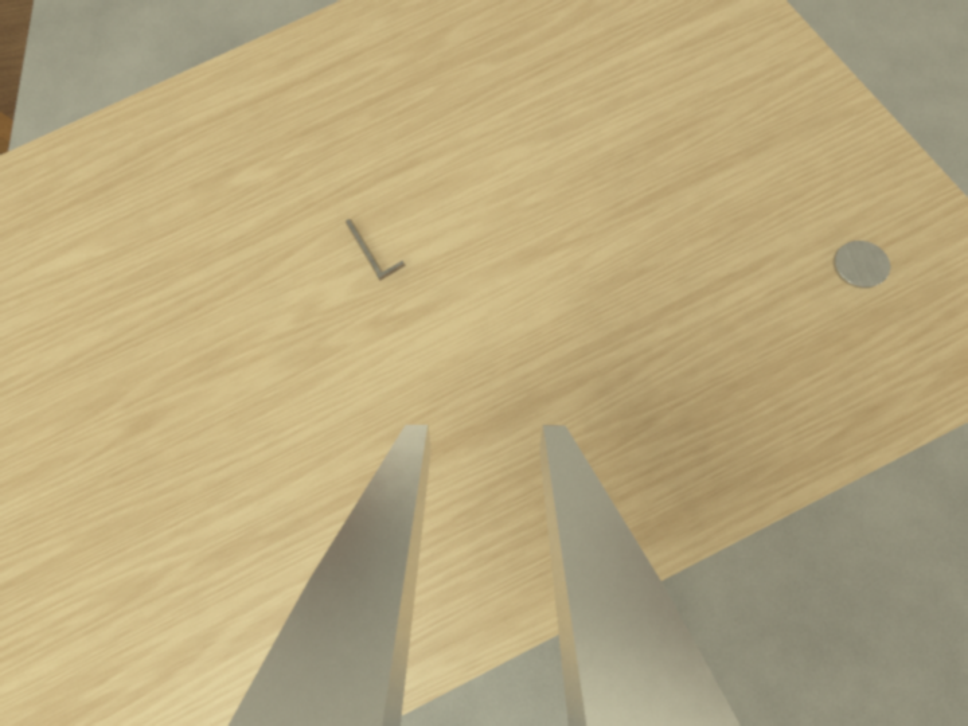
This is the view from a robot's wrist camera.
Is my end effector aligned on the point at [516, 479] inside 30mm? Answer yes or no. No.
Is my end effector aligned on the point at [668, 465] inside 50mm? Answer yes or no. No.
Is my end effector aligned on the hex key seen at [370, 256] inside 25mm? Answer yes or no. No.
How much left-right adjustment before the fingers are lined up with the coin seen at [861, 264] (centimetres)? Right: 16cm.
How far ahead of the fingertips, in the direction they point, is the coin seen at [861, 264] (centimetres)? 9cm.
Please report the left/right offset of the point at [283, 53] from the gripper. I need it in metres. Left: 0.12m.
